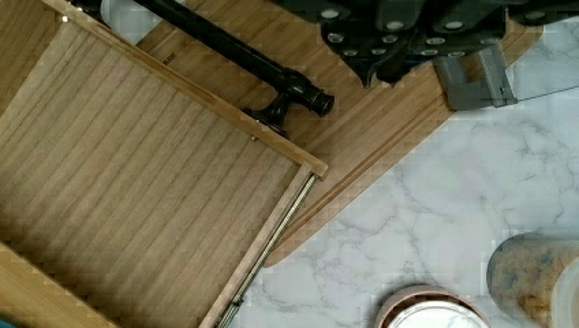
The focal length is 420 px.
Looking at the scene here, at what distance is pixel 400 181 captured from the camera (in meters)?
0.465

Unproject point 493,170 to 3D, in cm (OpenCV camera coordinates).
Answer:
(21.5, 1.1, 45.9)

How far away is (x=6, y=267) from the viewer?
0.357 meters

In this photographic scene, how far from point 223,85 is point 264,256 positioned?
0.198 m

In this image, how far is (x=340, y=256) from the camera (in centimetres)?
46.5

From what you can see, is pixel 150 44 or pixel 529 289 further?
pixel 150 44

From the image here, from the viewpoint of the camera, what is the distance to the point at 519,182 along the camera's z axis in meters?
0.457

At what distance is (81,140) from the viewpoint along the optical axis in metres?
0.480

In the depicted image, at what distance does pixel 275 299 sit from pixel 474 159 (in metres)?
0.268

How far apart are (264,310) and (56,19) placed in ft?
1.302

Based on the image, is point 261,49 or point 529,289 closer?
point 529,289

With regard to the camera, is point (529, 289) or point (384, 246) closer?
point (529, 289)

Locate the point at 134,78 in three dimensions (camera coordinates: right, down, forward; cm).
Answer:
(-18.3, -9.2, 48.0)

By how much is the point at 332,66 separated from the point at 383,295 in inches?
10.15

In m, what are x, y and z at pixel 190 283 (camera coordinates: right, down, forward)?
(-0.115, 0.135, 0.460)

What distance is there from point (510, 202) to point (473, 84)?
141mm

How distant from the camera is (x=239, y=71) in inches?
18.77

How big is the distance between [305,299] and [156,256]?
6.73 inches

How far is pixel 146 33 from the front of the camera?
0.489 m

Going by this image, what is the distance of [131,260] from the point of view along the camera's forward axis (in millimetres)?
467

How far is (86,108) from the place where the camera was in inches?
18.95
